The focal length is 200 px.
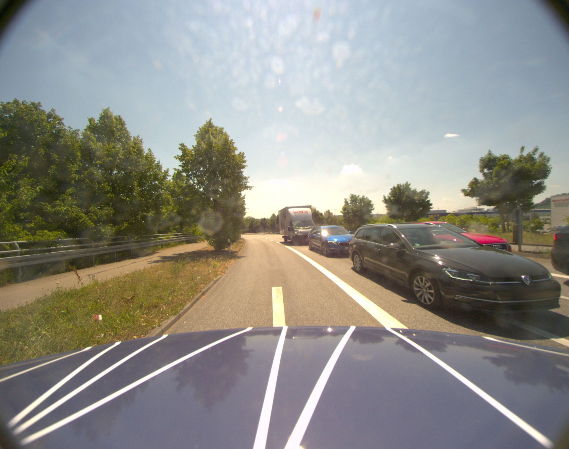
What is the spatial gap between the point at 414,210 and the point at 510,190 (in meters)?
14.8

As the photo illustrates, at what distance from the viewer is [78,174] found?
9464mm

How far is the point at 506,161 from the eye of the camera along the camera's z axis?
18543mm

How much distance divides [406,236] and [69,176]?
1256 centimetres

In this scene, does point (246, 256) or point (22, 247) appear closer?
point (22, 247)

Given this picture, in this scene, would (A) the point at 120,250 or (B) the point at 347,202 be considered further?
(B) the point at 347,202

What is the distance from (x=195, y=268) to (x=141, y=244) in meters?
7.20

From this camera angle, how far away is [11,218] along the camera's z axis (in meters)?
6.08

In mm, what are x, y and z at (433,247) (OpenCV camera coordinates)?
(3566, 505, 4815)

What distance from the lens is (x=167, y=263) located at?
9.24m

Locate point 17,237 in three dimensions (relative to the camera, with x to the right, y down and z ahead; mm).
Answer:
(-8542, 340, 6353)

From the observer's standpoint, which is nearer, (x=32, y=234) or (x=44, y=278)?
(x=44, y=278)

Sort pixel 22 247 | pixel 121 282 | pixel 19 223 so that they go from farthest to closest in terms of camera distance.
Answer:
pixel 19 223 > pixel 22 247 > pixel 121 282

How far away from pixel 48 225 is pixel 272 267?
8.23 meters

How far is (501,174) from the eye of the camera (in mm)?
18417

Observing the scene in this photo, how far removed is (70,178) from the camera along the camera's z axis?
28.0 ft

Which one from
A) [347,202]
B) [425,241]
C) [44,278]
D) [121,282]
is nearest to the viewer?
[425,241]

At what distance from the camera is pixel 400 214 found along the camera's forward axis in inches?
1370

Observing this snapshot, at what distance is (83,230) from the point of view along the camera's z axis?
8.17 meters

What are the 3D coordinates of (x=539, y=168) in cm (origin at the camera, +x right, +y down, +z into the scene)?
(2165, -496, 1703)

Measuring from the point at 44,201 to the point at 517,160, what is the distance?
110 ft

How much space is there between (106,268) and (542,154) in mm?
33434

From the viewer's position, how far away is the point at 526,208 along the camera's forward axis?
79.8ft
